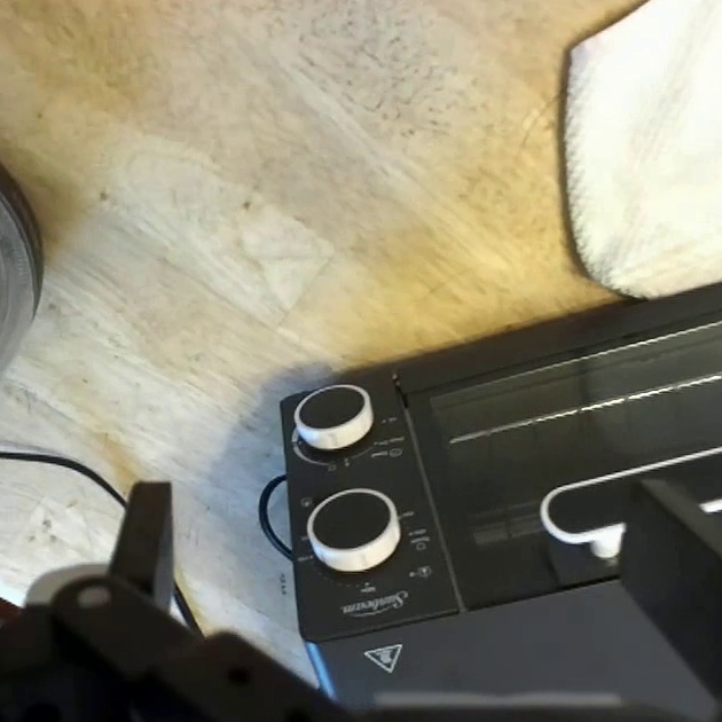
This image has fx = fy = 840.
- 3D distance between the top knob seen at (353, 531) and the bottom knob seen at (335, 415): 0.087 m
- grip width for the bottom knob seen at (335, 415): 0.045 m
